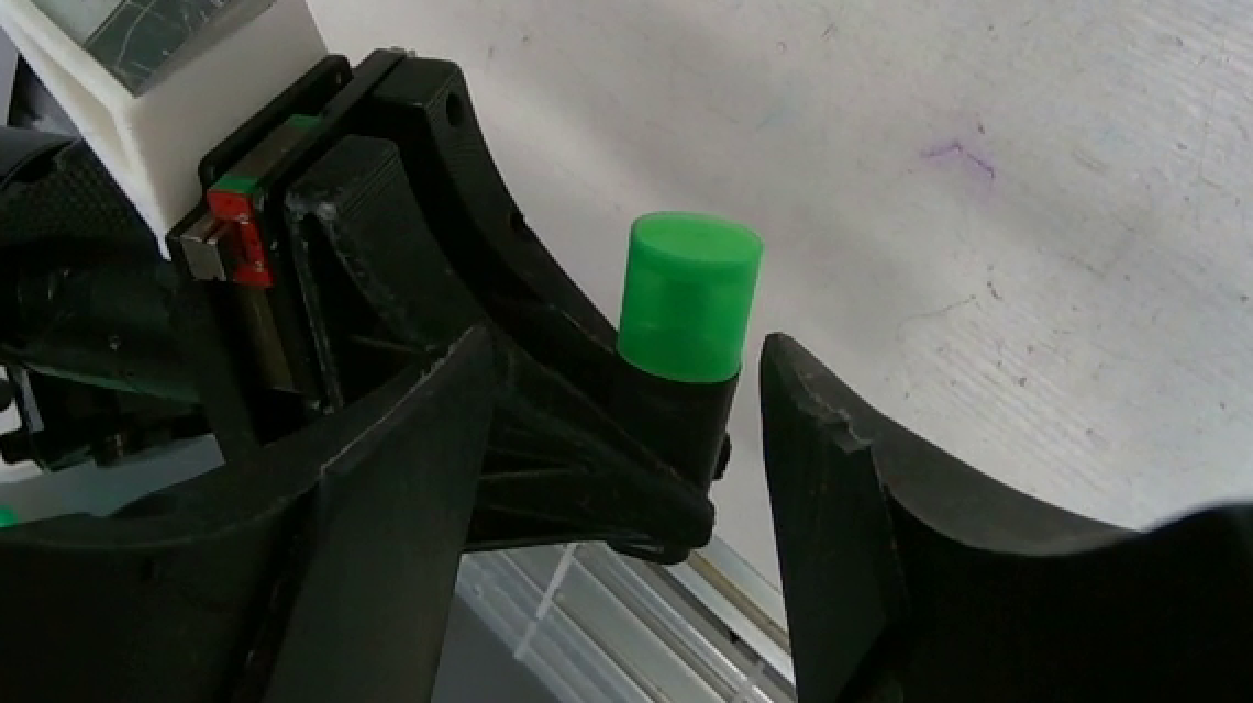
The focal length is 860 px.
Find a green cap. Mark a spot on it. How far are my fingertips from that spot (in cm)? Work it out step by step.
Where the fingertips would meet: pixel (623, 355), depth ~ 14.9 cm
Green cap: pixel (691, 273), depth ~ 16.7 cm
Forward = object depth - fingertip depth = 16.7 - 14.9 = 1.8 cm
Right of the fingertips ~ 1.2 cm
Down from the fingertips ~ -1.4 cm
Total distance = sqrt(forward**2 + right**2 + down**2) = sqrt(1.8**2 + 1.2**2 + (-1.4)**2) = 2.6 cm
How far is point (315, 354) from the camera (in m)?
0.162
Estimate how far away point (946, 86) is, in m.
0.304
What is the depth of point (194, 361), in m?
0.161
